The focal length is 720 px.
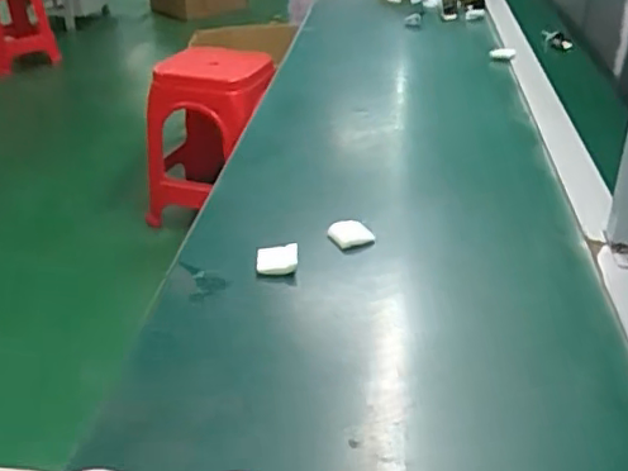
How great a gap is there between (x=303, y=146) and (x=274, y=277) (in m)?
0.285

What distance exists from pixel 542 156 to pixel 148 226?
1.544 metres

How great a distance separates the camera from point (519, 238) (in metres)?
0.758

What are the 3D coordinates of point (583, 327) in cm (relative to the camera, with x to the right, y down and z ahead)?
(22.2, 7.6, 58.2)

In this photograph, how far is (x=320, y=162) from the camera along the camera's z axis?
0.862 metres

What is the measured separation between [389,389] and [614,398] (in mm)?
163

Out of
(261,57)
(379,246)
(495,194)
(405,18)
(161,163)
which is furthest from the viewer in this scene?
(161,163)

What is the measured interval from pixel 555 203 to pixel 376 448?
0.419m

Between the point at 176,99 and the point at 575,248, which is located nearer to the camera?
the point at 575,248

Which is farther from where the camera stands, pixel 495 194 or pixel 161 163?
pixel 161 163

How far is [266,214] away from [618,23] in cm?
199.9

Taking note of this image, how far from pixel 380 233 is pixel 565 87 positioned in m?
0.889

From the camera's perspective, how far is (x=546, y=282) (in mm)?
654

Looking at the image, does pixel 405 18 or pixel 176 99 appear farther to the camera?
pixel 176 99

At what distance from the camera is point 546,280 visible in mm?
659

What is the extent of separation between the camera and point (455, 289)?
0.669m

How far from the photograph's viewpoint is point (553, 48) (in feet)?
4.529

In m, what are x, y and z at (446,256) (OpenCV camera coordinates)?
(0.134, 0.021, 0.717)

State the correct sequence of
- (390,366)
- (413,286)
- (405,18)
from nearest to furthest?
(390,366) → (413,286) → (405,18)

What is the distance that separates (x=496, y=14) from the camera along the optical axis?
173.6 cm

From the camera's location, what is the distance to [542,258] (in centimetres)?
69.3

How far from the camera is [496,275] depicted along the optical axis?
690 mm

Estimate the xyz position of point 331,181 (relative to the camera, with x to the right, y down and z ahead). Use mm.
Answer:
(20, -62, 821)
